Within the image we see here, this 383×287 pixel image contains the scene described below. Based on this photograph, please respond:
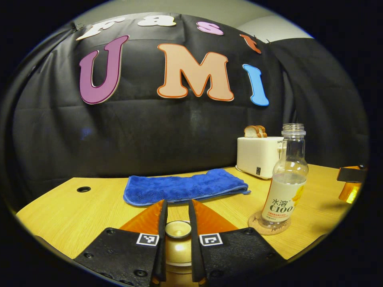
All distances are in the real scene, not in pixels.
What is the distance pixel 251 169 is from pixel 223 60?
595 millimetres

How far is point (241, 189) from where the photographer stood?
1.026 ft

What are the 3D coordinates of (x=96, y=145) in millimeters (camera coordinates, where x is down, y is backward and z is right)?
(8, -395, -368)

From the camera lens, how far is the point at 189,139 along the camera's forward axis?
19.60 inches

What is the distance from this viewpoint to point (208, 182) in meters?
0.34

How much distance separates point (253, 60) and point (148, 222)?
37.72 inches

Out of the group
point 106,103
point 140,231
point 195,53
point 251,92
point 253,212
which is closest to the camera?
point 140,231

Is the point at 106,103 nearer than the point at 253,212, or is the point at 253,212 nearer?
the point at 253,212

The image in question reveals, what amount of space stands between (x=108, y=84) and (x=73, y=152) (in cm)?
35.1

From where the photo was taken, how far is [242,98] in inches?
21.71

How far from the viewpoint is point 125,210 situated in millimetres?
229

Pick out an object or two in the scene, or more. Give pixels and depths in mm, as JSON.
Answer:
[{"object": "teacup lid", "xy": [178, 230], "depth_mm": 94}]

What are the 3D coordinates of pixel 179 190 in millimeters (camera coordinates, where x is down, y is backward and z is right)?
(127, -282, -27)

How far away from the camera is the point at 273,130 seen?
0.62 m

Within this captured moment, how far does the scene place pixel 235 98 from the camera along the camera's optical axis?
1.771 feet

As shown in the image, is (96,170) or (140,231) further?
(96,170)

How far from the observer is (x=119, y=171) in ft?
1.45

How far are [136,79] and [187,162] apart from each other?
43.4 cm
